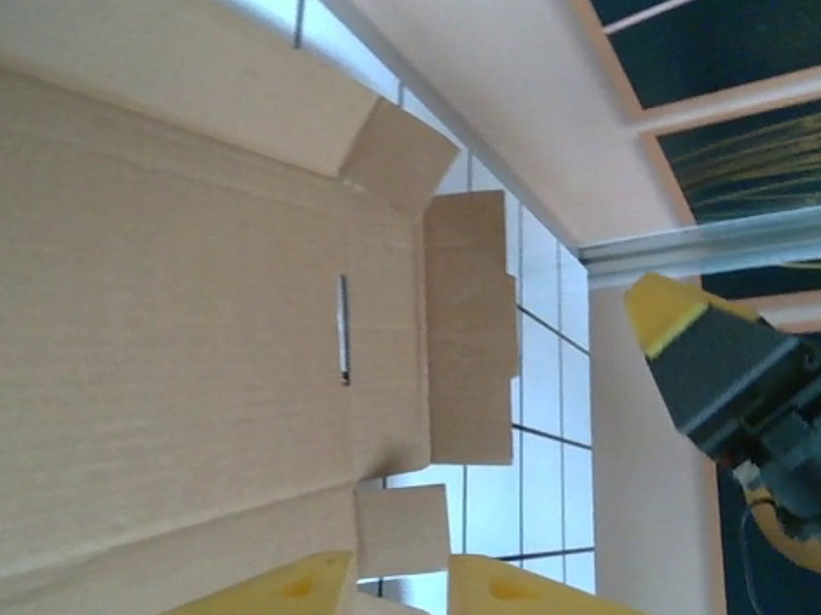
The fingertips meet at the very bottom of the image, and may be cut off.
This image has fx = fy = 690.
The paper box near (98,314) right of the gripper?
No

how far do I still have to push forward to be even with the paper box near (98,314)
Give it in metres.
0.148 metres

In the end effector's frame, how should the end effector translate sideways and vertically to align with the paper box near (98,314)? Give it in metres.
Left 0.104 metres; down 0.028 metres

